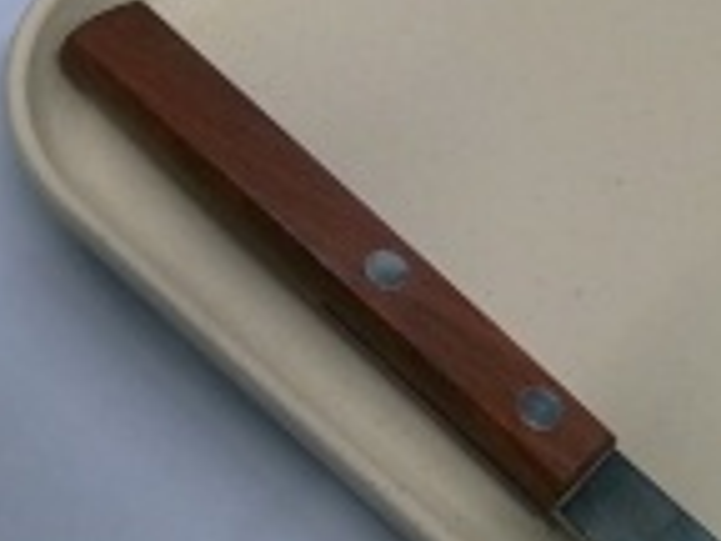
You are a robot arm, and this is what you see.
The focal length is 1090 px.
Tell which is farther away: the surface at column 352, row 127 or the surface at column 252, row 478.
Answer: The surface at column 352, row 127.
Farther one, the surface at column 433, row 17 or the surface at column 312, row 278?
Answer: The surface at column 433, row 17.
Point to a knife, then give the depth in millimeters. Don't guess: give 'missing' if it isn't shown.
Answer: column 473, row 388, 141 millimeters
